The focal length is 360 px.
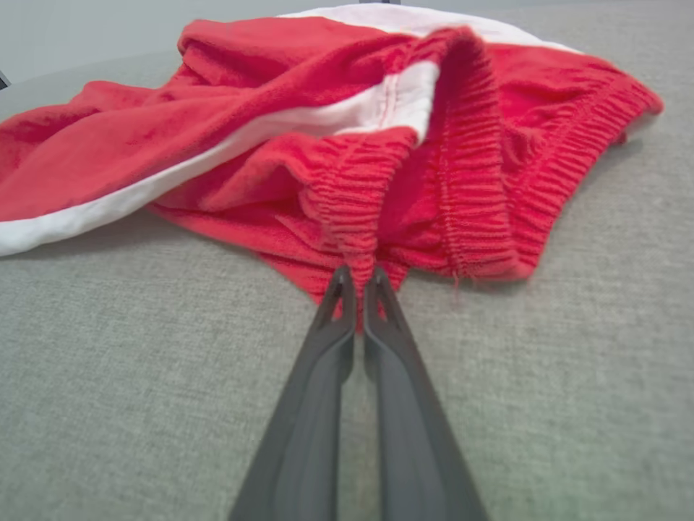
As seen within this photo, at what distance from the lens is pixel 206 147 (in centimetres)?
12.6

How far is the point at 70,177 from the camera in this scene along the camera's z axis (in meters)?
0.156

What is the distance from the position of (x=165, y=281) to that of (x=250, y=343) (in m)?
0.049

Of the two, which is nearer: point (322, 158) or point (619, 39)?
point (322, 158)

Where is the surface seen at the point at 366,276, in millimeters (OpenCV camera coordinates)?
(5, 4, 98)

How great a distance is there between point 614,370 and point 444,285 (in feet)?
0.162

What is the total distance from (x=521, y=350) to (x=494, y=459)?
0.029 m

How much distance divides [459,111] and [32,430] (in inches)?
6.61

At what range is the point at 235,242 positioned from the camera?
135mm

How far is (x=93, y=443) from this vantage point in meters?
0.109

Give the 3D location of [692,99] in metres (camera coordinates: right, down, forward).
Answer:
(0.152, -0.071, 0.141)

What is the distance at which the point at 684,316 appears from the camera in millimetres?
90

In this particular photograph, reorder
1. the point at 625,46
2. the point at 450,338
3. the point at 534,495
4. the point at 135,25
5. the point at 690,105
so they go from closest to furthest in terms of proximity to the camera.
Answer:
1. the point at 534,495
2. the point at 450,338
3. the point at 690,105
4. the point at 625,46
5. the point at 135,25

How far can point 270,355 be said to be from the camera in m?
0.111

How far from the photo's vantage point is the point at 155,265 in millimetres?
144

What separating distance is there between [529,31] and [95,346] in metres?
0.291

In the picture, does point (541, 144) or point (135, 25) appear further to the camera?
point (135, 25)

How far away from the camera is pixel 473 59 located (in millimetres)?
94

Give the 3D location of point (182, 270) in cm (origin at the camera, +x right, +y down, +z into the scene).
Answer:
(-6.3, 0.4, 13.9)

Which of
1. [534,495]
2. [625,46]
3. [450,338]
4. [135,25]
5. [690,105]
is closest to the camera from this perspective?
[534,495]

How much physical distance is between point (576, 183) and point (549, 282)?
34 millimetres

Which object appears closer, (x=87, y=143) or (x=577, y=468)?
(x=577, y=468)

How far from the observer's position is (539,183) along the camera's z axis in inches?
4.21
